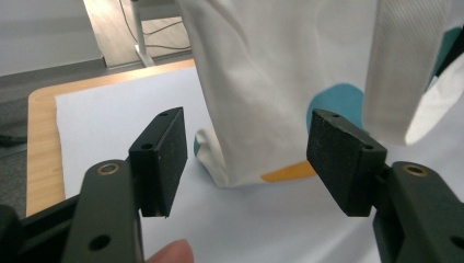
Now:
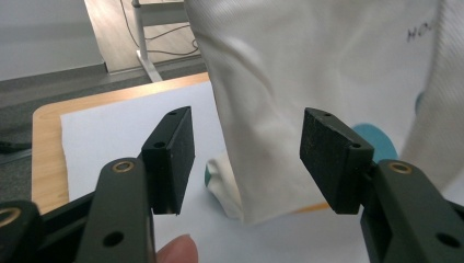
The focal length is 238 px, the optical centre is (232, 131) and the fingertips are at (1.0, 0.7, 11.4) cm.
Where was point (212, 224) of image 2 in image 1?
[202, 195]
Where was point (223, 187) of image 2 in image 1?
[211, 156]
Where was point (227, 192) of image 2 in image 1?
[215, 160]
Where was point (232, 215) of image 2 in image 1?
[221, 184]
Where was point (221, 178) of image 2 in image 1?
[209, 147]
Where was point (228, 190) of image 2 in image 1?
[215, 158]
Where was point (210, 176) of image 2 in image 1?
[199, 146]
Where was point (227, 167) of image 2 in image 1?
[214, 134]
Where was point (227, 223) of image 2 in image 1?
[216, 193]
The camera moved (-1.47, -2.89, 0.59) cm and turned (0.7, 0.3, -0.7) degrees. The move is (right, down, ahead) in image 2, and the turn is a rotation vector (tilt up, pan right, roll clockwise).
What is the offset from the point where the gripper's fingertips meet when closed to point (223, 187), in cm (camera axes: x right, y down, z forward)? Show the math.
Same point in image 1: (211, 156)
Lens distortion: small
With the camera's turn undone = (211, 156) rotated by (-0.7, -0.3, 0.7) degrees = (209, 159)
Shift in y = 159 - 187 = -28 px
Pixels from centre = 159 - 131 = 28 px
Depth = (focal length * move down - pixels from centre * move ahead) / shift = (238 * (-2.89) - 28 * 0.59) / (-28) = (-687.82 - 16.52) / (-28) = -704.34 / (-28) = 25.2 cm
Right of the camera = (x - centre x) * depth / focal length = (223 - 232) * 25.2 / 238 = -1.0 cm
Down from the camera = (y - centre y) * depth / focal length = (187 - 131) * 25.2 / 238 = 5.9 cm
Offset = (right, down, depth) - fingertips = (-1.0, 5.9, 25.2) - (1.0, 0.7, 11.4) = (-2.0, 5.2, 13.8) cm
If I closed now, would that point be between the fingertips? no
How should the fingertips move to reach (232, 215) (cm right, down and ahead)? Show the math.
Same point in image 1: (221, 184)
Lens distortion: small
With the camera's turn undone = (221, 184) rotated by (-0.7, -0.3, 0.7) degrees = (219, 187)
Shift in y = 187 - 215 = -28 px
Pixels from centre = 187 - 131 = 56 px
Depth = (focal length * move down - pixels from centre * move ahead) / shift = (238 * (-2.89) - 56 * 0.59) / (-28) = (-687.82 - 33.04) / (-28) = -720.86 / (-28) = 25.7 cm
Right of the camera = (x - centre x) * depth / focal length = (232 - 232) * 25.7 / 238 = 0.0 cm
Down from the camera = (y - centre y) * depth / focal length = (215 - 131) * 25.7 / 238 = 9.1 cm
Offset = (right, down, depth) - fingertips = (0.0, 9.1, 25.7) - (1.0, 0.7, 11.4) = (-1.0, 8.4, 14.3) cm
If I closed now, would that point be between the fingertips? no
